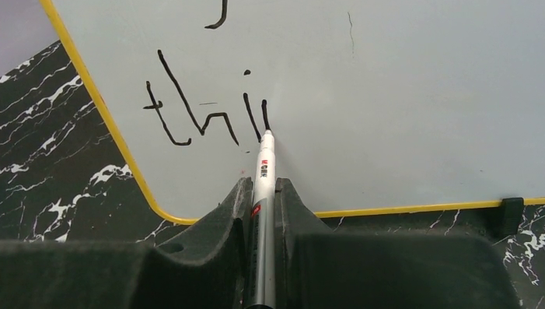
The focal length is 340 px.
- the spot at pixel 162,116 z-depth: 213 millimeters
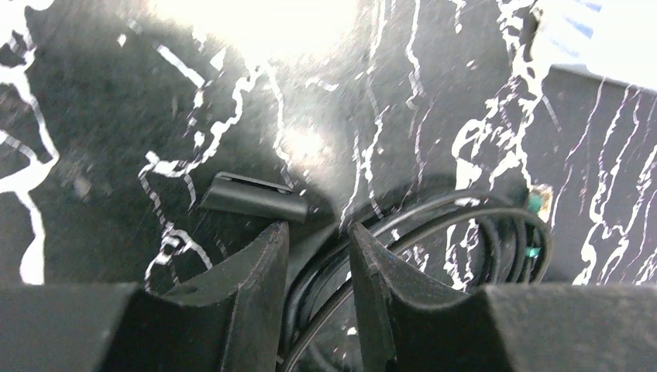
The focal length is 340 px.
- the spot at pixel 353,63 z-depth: 137 millimeters
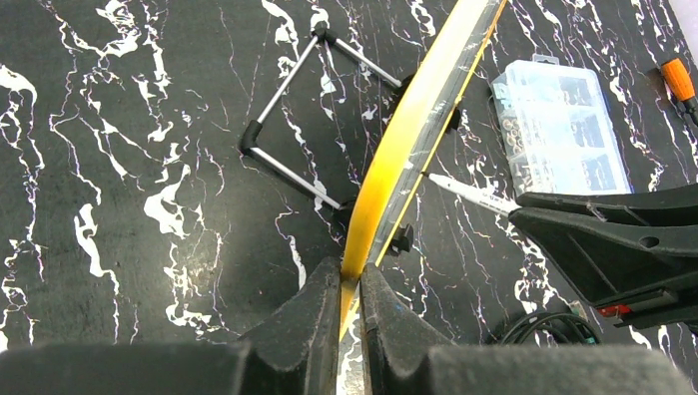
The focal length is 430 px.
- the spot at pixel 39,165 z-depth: 301 millimeters
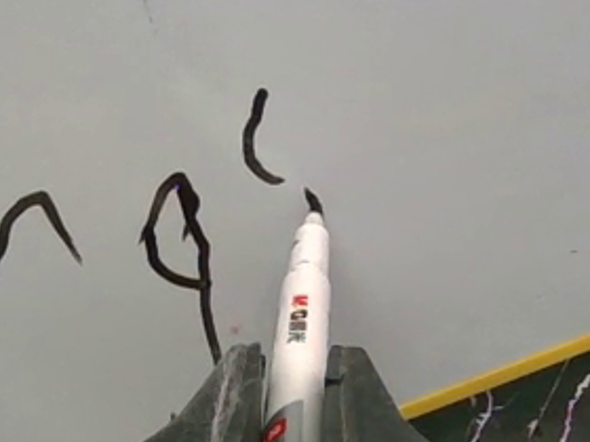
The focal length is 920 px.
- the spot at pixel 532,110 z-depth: 208 millimeters
